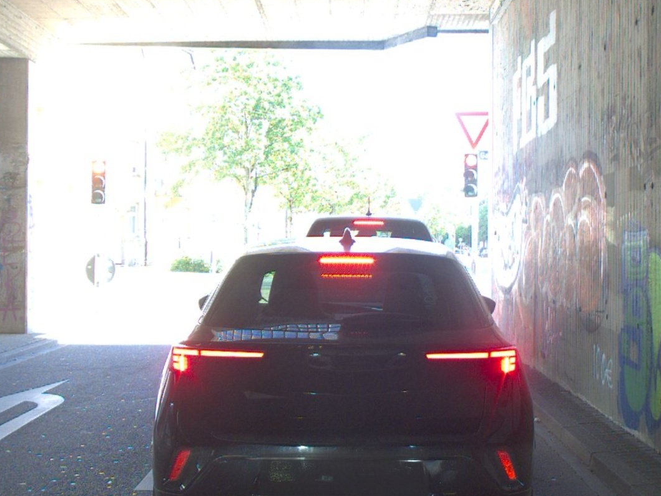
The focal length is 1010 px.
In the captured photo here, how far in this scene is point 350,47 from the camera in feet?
57.9

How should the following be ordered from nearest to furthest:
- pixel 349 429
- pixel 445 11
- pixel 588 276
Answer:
pixel 349 429 < pixel 588 276 < pixel 445 11

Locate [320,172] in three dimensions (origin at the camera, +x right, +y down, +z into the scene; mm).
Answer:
(-606, -4404, 61475)

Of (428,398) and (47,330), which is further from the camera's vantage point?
(47,330)

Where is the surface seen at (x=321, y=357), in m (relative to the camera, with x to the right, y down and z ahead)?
(-0.04, 0.44, 4.25)

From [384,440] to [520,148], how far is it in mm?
9360

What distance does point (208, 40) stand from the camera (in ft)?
57.1

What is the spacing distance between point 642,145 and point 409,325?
3.83 metres

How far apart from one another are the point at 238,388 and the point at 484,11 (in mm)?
12005

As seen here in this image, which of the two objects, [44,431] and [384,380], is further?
[44,431]

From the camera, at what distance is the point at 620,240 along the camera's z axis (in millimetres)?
8210

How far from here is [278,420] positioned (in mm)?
4386

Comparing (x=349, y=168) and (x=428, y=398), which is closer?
(x=428, y=398)

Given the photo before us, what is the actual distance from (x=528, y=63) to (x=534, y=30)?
1.99 feet

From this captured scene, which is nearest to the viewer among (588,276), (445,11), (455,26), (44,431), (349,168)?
(44,431)

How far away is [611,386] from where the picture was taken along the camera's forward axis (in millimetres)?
8562

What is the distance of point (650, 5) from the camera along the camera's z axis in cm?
730

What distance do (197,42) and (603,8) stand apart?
33.1 ft

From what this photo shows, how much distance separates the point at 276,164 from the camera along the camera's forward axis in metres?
60.7

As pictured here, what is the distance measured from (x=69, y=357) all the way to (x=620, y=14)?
858cm

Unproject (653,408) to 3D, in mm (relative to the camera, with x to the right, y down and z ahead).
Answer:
(2367, 1122, 7268)

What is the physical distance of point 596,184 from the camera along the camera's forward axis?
902 centimetres

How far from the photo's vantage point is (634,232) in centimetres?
786
